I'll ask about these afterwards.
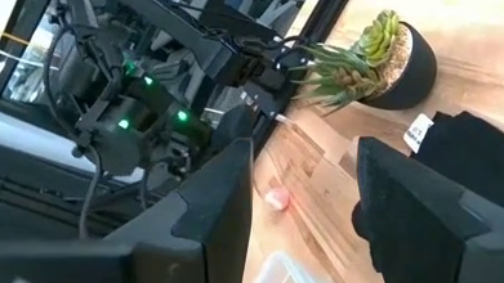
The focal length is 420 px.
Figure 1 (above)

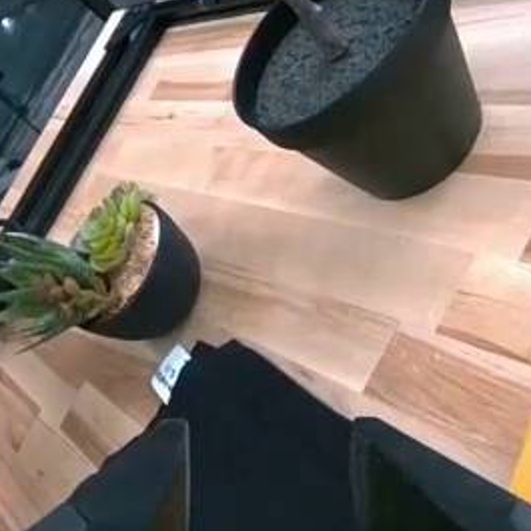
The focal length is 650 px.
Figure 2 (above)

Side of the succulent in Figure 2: left.
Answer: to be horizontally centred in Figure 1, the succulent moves left.
